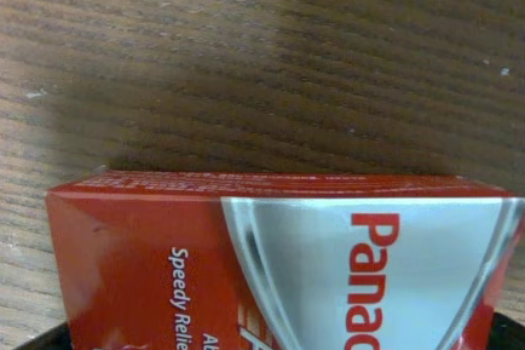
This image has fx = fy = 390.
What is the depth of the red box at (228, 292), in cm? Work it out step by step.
True size ≈ 8.2 cm
Edge pixels: (63, 292), (498, 292)
Size in pixels = 498 − 63 = 435 px
Distance from the camera = focal length × true size ÷ size in pixels = 390 × 8.2 ÷ 435 = 7.4 cm
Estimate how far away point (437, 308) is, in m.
0.072
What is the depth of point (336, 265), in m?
0.070
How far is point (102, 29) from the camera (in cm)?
9.2
